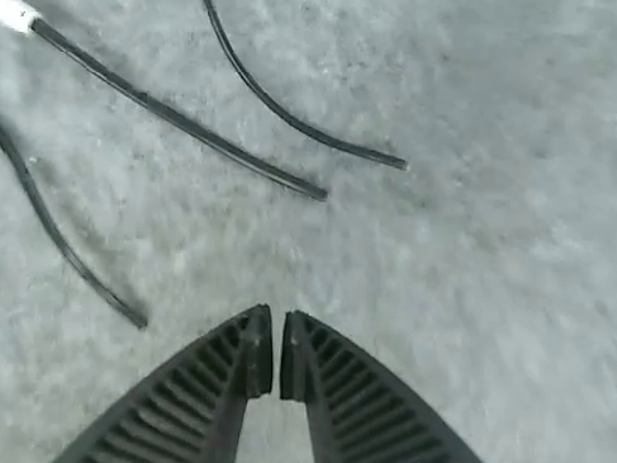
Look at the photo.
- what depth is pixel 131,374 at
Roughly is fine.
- 25 cm
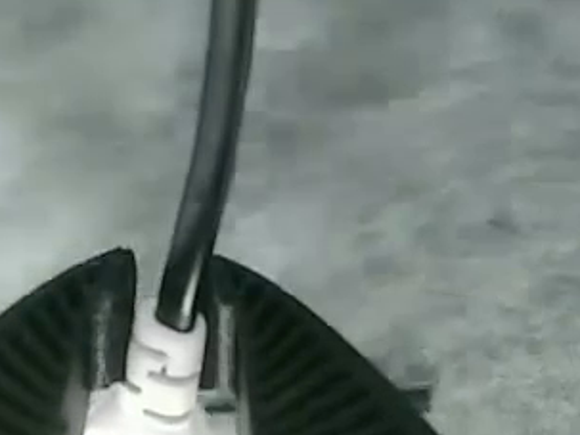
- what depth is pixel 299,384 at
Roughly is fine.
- 10 cm
